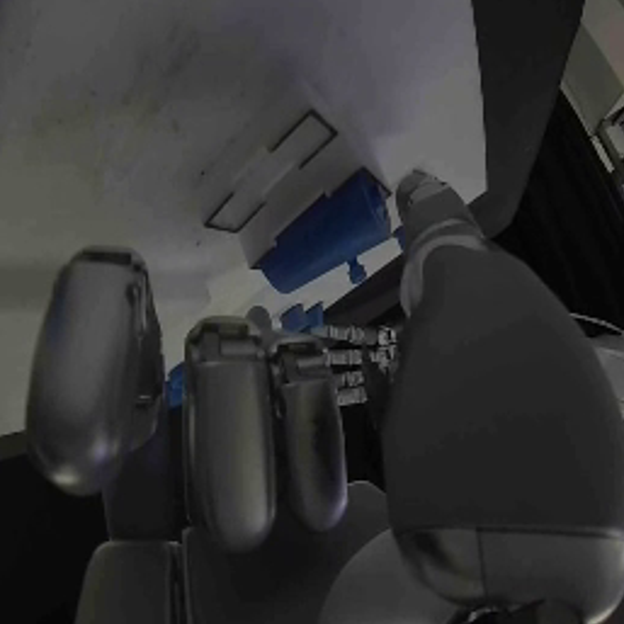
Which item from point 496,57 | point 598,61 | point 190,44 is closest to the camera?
point 190,44

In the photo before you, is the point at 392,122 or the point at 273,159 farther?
the point at 392,122

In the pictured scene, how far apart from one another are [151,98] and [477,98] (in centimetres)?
16.5

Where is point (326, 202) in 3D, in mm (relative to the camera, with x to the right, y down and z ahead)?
(6, -37, 137)

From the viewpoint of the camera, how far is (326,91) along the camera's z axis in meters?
0.110

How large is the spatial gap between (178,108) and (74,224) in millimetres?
53

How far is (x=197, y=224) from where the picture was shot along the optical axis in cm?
14.1

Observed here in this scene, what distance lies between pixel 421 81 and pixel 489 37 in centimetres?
3.9

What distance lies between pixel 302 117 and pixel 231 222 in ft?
0.152

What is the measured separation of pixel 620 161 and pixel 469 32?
4.646ft

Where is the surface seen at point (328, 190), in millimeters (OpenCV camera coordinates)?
(7, -41, 135)

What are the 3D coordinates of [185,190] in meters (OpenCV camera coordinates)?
(-0.050, -0.037, 0.120)

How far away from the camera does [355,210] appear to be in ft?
0.433

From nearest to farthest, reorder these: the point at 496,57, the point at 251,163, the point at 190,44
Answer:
the point at 190,44, the point at 251,163, the point at 496,57

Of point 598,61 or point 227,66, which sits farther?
point 598,61

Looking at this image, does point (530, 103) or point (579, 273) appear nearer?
point (530, 103)

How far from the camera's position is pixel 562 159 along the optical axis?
0.980 metres

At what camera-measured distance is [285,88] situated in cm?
10.1

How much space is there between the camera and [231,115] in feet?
0.331

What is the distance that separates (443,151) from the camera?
191 mm

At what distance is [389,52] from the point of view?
10.5 cm

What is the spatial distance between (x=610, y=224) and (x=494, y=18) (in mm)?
1323

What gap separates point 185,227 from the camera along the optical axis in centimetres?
13.8
